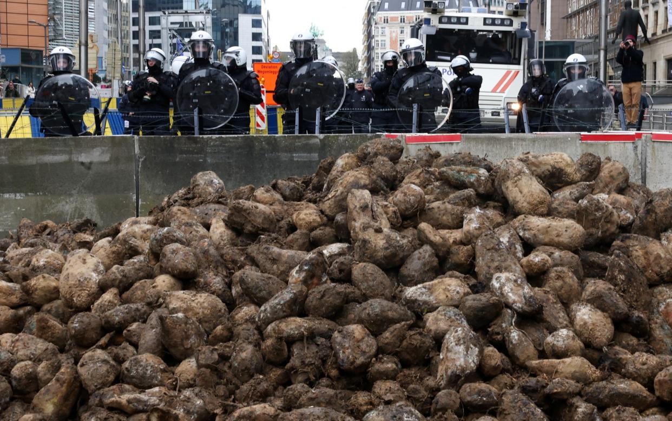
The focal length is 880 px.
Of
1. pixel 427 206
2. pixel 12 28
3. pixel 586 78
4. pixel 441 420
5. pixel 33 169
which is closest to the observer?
pixel 441 420

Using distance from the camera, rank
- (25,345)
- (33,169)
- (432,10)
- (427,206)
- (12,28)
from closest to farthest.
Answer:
(25,345) → (427,206) → (33,169) → (432,10) → (12,28)

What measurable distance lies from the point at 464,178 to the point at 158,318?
2.94m

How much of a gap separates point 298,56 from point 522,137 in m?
4.08

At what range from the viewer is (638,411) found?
17.3 ft

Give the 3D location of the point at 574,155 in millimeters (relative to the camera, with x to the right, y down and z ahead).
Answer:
(2639, -614, 9727)

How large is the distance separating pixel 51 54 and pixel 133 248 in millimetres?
6544

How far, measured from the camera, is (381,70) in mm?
14555

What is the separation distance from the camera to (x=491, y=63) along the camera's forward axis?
19.9 metres

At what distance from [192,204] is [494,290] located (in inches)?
140

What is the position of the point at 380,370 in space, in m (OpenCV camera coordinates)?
(0.27, 1.00, 5.47)

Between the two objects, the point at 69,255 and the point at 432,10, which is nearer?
the point at 69,255

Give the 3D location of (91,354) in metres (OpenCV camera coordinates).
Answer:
(-1.62, 0.95, 5.83)

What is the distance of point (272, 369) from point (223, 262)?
154cm

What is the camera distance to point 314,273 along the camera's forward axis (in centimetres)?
636

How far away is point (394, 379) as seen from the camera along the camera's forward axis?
217 inches

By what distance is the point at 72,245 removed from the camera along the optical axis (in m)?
8.59

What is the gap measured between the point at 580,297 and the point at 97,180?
615 centimetres

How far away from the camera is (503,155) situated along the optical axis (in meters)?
10.0

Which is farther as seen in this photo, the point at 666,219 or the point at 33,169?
the point at 33,169

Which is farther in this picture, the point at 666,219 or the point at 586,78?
the point at 586,78

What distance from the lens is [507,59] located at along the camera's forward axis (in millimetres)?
19984

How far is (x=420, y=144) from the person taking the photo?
32.5ft
